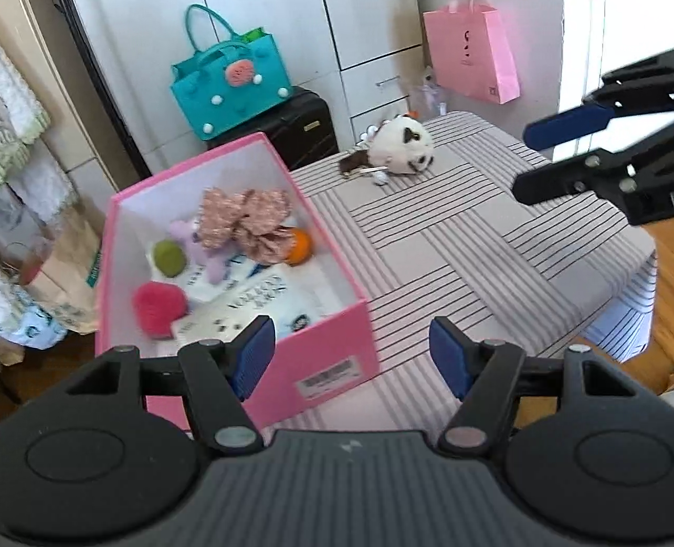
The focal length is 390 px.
Quick one: depth of the point at <590, 70>?
approx. 0.734 metres
Quick one: depth of the point at <534, 266>?
approx. 0.370 metres
Quick one: depth of the point at <92, 89>?
approx. 1.071 metres
Quick one: depth of the point at <171, 102>?
approx. 1.024 metres
Quick one: depth of the point at <113, 338>?
approx. 0.291 metres
Quick one: depth of the point at <404, 60>?
approx. 1.255 metres
Depth to the point at <281, 457>, please.
approx. 0.056 metres
How far is the point at <113, 338> located from the point at <92, 89>?
approx. 1.240 metres
